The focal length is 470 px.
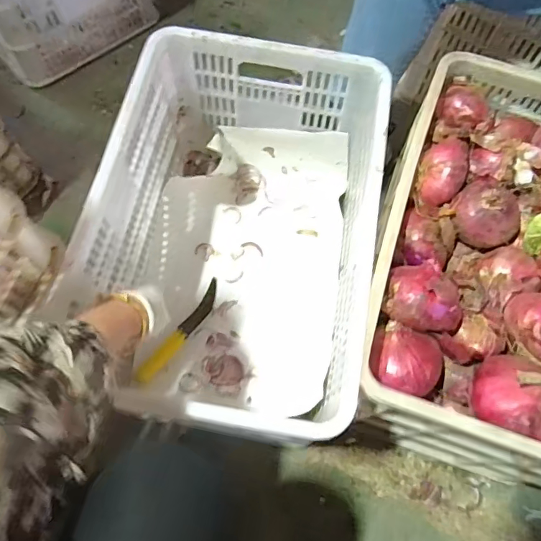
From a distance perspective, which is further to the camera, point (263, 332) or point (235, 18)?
point (235, 18)

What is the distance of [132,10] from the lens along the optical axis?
1.030 metres

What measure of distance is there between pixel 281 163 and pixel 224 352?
1.189ft

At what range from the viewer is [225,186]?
0.884m

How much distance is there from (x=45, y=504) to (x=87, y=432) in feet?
0.170

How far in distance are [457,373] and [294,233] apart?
1.268 ft

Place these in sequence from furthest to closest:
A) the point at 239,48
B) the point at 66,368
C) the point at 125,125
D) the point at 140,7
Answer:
the point at 140,7 > the point at 239,48 > the point at 125,125 > the point at 66,368

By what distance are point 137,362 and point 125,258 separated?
6.88 inches

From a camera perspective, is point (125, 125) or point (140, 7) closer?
point (125, 125)

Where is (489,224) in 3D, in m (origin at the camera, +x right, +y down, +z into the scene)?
(0.279, -0.059, 0.593)

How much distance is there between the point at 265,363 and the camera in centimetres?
76.1

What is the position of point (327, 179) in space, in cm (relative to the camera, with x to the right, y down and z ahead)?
(10.4, -16.7, 85.4)

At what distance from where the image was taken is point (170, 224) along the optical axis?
82.0 centimetres

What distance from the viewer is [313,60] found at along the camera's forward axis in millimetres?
679

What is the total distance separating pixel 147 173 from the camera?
0.726 metres

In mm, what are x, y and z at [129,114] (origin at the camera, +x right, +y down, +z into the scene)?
(-188, -208, 620)

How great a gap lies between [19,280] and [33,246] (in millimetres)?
51

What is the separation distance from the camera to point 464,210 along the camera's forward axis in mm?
608

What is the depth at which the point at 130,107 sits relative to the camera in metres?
0.624

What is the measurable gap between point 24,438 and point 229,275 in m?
0.554

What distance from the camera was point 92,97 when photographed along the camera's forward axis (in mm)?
994

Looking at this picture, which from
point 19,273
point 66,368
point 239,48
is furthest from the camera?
point 239,48

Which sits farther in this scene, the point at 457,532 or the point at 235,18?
the point at 235,18
